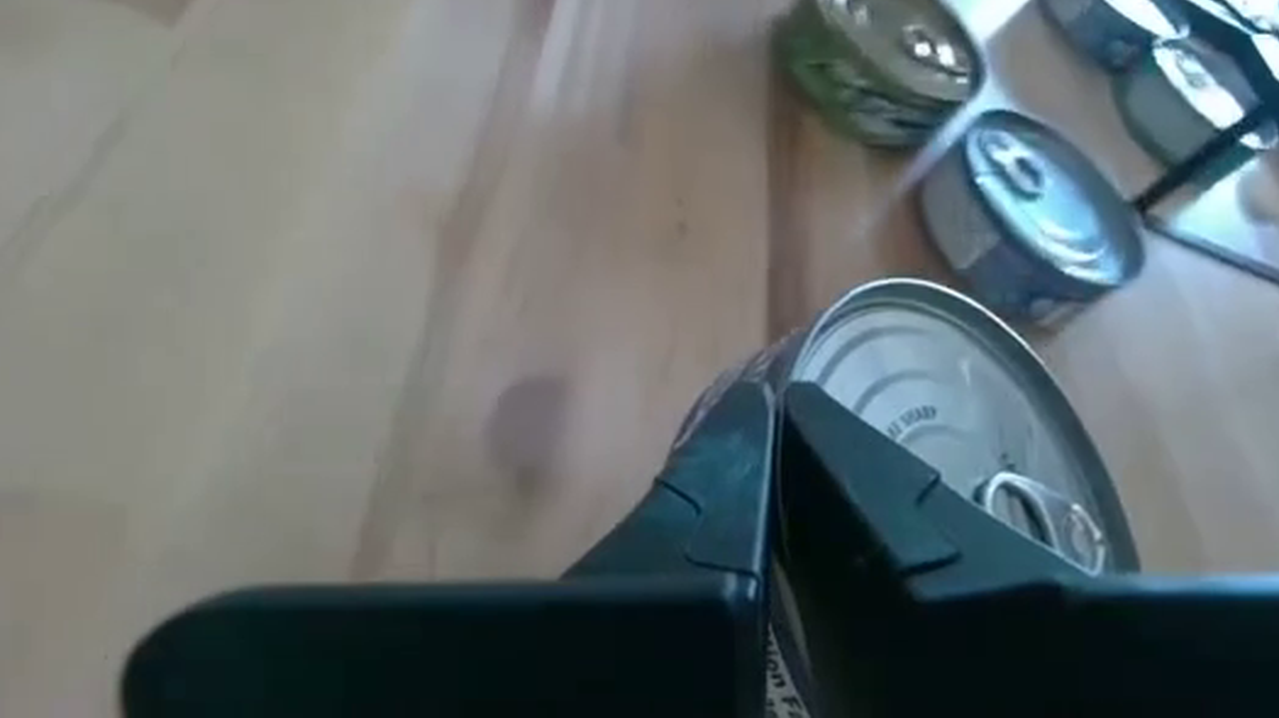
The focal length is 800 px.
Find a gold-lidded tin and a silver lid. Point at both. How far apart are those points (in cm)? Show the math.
Gold-lidded tin: pixel (875, 45), depth ≈ 30.9 cm
Silver lid: pixel (1053, 201), depth ≈ 30.4 cm
Offset across the image ≈ 9.1 cm
Depth offset = 30.9 - 30.4 = 0.5 cm
Straight-line distance = sqrt(offset across the image^2 + depth offset^2) = sqrt(9.1^2 + 0.5^2) = 9.1 cm
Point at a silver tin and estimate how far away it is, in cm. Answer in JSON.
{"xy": [1114, 13], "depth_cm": 46.4}
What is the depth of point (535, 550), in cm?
17.8
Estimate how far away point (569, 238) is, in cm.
23.1
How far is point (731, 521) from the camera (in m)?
0.07
